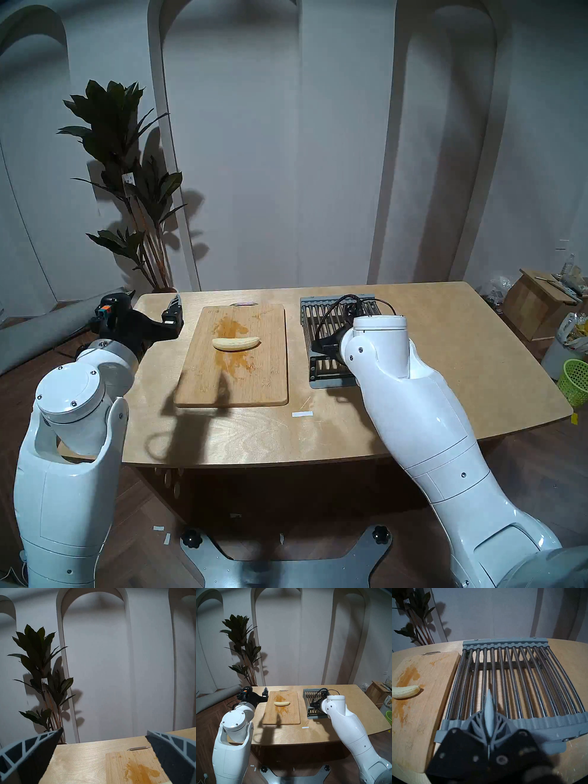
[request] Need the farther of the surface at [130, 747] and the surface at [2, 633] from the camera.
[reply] surface at [2, 633]
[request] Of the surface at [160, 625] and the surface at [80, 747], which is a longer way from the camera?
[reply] surface at [160, 625]
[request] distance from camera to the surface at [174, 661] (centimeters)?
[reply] 162
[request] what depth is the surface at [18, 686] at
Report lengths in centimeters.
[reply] 162
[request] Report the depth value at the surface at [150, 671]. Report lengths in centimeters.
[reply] 144
